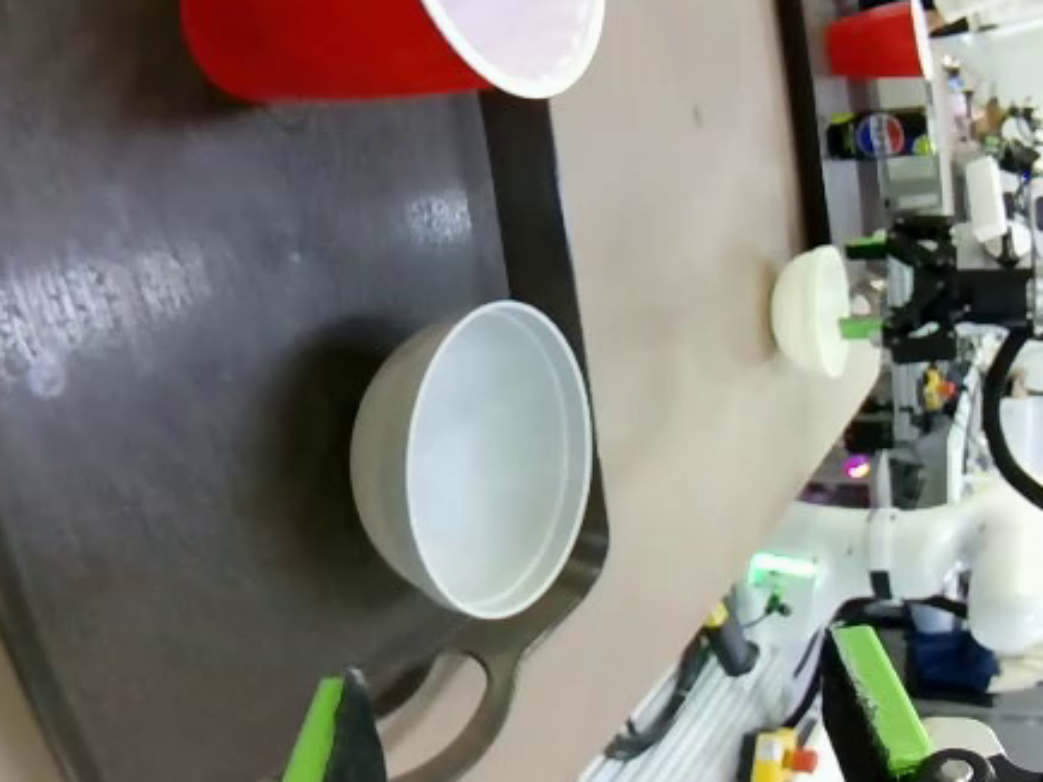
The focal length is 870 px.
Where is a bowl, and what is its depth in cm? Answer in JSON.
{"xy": [471, 444], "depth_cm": 35.2}
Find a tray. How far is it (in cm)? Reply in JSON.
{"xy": [166, 277], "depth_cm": 24.2}
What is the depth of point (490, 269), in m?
0.386
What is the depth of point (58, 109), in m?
0.208
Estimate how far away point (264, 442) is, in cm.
27.4
